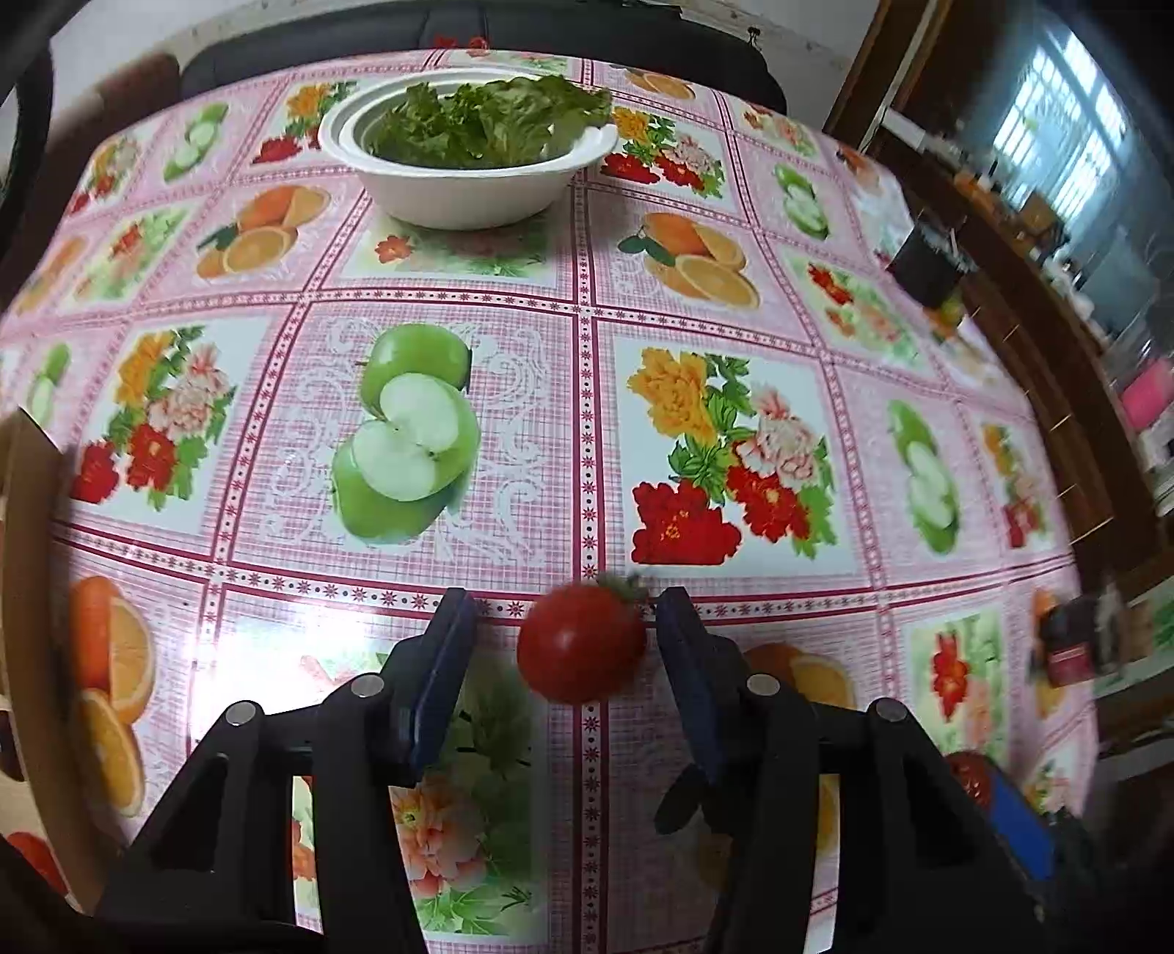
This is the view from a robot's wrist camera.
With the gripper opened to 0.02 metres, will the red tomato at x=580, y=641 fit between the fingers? no
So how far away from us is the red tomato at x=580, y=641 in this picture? 0.102 metres
